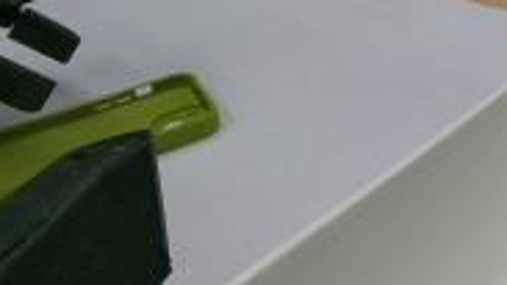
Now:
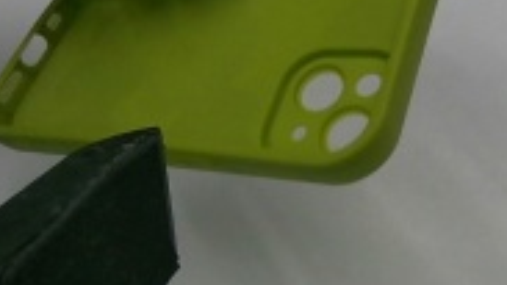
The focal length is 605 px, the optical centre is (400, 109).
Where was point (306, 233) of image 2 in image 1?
hidden
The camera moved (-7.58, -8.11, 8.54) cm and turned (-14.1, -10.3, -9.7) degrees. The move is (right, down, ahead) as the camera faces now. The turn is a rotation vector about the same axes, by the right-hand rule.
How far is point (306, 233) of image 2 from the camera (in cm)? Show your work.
Same point in image 1: hidden, so can't triangulate
Depth ≈ 24.2 cm
